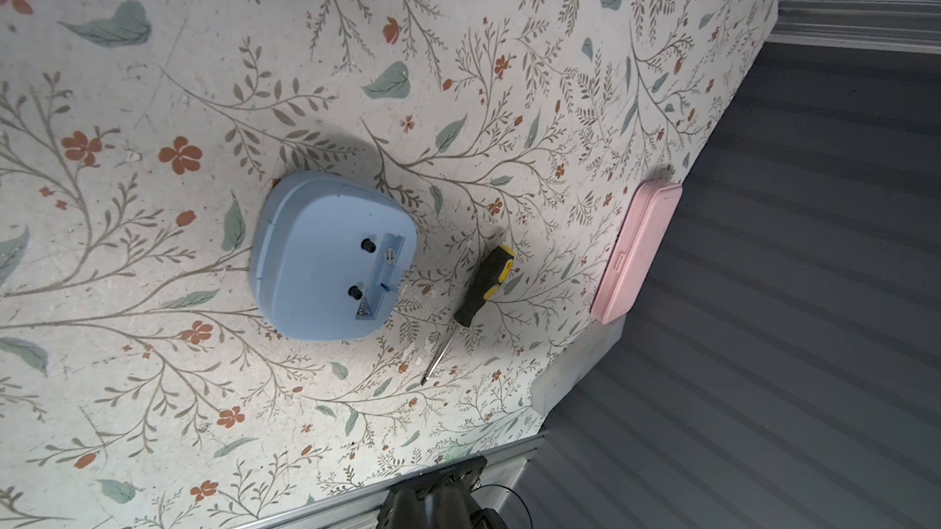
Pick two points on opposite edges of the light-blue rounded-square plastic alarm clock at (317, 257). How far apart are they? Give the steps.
Actual span ≈ 9.1 cm
Opposite edges: (254, 237), (399, 285)
Span in pixels = √((399 − 254)² + (285 − 237)²) = 153 px
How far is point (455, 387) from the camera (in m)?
0.441
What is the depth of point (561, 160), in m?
0.371
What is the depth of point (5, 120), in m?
0.143
